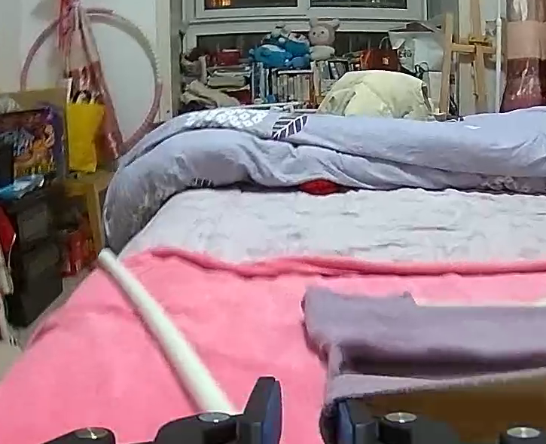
farther item, the surface at (334, 353) vs the surface at (72, 120) = surface at (72, 120)
the surface at (68, 0) depth value (m) = 2.42
the bright pink fleece blanket near (99, 371) z distance from camera (m) = 0.40
